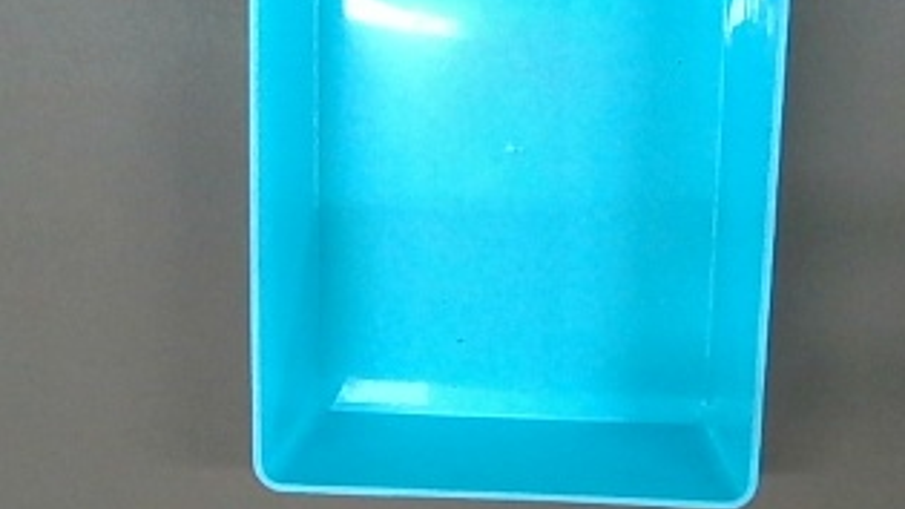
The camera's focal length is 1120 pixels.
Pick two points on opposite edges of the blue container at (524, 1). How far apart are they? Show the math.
Physical span ≈ 24.5 cm
Edge pixels: (254, 155), (777, 155)
Span in pixels = 777 - 254 = 523 px
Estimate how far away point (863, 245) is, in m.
0.60
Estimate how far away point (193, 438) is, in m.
0.64
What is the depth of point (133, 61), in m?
0.61
